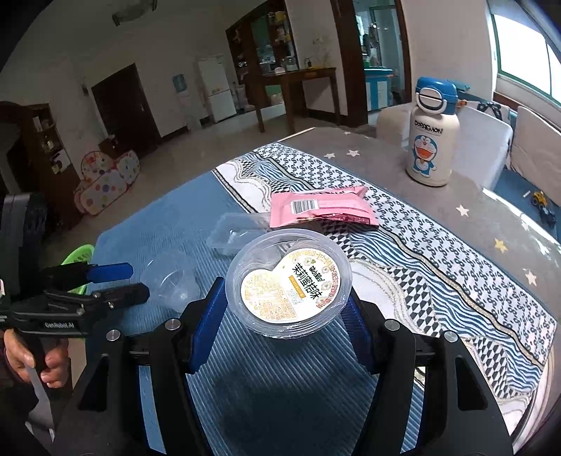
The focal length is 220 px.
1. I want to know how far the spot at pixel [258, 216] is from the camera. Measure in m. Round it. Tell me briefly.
Seen from the camera, the spot at pixel [258, 216] lies at a depth of 0.30 m.
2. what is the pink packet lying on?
the table with the patterned cloth
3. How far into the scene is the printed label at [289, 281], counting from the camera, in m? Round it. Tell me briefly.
The z-distance from the camera to the printed label at [289, 281] is 0.11 m.
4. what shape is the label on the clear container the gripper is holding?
heart-shaped
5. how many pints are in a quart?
2 pints
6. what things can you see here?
there's a table with a patterned cloth, a clear round container, a pink packet, a cartoon bottle, some clear plastic items and a few chairs.
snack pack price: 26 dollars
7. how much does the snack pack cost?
the snack pack costs 26 dollars.
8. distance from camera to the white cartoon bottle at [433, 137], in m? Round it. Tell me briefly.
From the lens, the white cartoon bottle at [433, 137] is about 0.24 m away.
